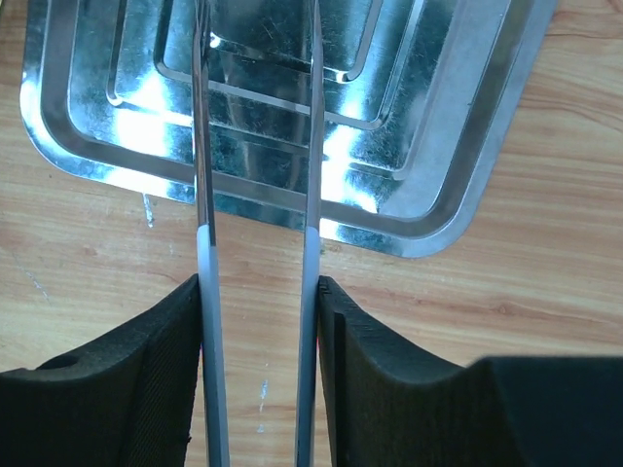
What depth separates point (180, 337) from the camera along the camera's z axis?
0.107 metres

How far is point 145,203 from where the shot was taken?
0.792ft

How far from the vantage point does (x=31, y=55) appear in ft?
0.678

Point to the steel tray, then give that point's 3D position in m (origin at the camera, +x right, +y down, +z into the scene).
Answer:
(455,146), at (0.081, -0.050, 0.244)

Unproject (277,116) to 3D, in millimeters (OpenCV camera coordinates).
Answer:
(-19, -65, 232)

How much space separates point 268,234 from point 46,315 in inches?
6.03

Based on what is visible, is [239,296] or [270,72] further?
[239,296]

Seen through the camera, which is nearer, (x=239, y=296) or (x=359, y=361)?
(x=359, y=361)

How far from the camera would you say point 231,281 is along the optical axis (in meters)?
0.258

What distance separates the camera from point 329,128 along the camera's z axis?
0.774 feet

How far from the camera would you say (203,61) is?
22.1 centimetres

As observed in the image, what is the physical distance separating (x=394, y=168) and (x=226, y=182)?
0.097m

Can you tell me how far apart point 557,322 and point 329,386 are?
22.6 centimetres

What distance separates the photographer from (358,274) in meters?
0.263

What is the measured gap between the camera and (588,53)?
23.8 cm

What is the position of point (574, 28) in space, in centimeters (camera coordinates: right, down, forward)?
(14.1, -11.0, 23.3)

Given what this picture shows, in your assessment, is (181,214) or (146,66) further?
(181,214)

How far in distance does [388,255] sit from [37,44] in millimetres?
228
